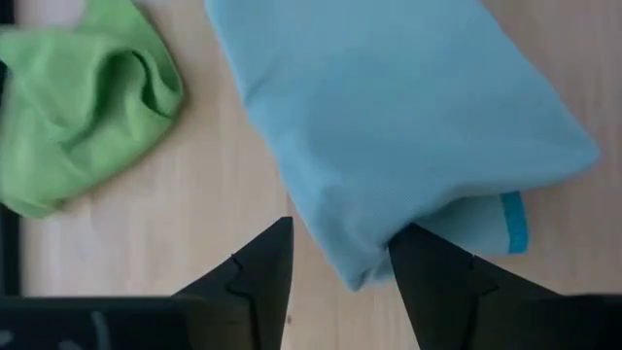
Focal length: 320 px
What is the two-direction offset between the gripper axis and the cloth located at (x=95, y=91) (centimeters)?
15.1 centimeters to the left; 3.9 centimeters up.
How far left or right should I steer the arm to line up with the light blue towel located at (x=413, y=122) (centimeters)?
3.0 centimeters to the right.
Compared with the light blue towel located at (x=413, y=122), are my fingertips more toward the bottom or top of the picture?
Bottom.
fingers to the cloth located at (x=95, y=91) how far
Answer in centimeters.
19.2 centimeters.
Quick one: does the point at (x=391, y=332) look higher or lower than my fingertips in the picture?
Lower.
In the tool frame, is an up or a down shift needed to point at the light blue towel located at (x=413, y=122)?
Up.
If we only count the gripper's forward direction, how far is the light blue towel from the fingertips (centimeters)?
3.0 centimeters.
